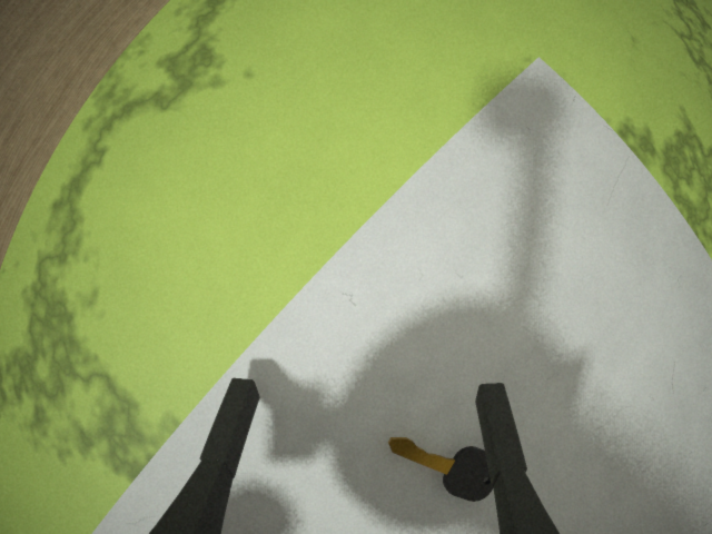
Pixel (136, 121) or pixel (685, 26), farther from camera?
A. pixel (136, 121)
B. pixel (685, 26)
Answer:
B
How much distance separates the camera from pixel (211, 376)?
A. 5.6 inches
B. 11.1 inches
Answer:
A
Which one is closer to the lens, pixel (606, 211) or the key located at (455, 470), in this image?
A. pixel (606, 211)
B. the key located at (455, 470)
Answer:
B
Less than 10 inches between the lens and pixel (338, 114)?
A. No
B. Yes
Answer:
B
what is distance of pixel (358, 294) to the camera
A. 15.4 inches
B. 24.9 inches
C. 9.5 inches
D. 5.9 inches
Answer:
D
How far off is pixel (592, 343) from whoever took this picture?
A. 12.1 inches
B. 5.9 inches
C. 2.9 inches
D. 1.4 inches
Answer:
B
